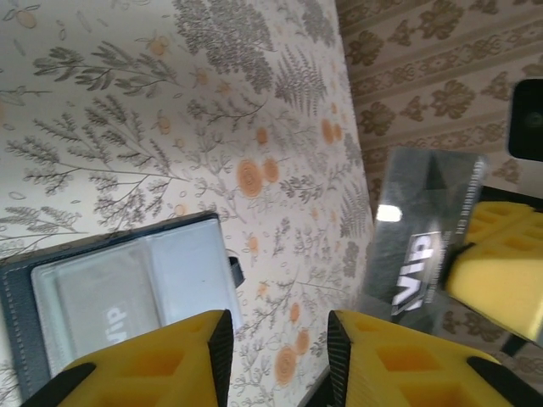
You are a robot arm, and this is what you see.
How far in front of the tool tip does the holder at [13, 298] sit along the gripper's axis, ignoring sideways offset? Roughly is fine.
around 56 millimetres

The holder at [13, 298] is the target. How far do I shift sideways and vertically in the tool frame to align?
left: 132 millimetres / down: 41 millimetres

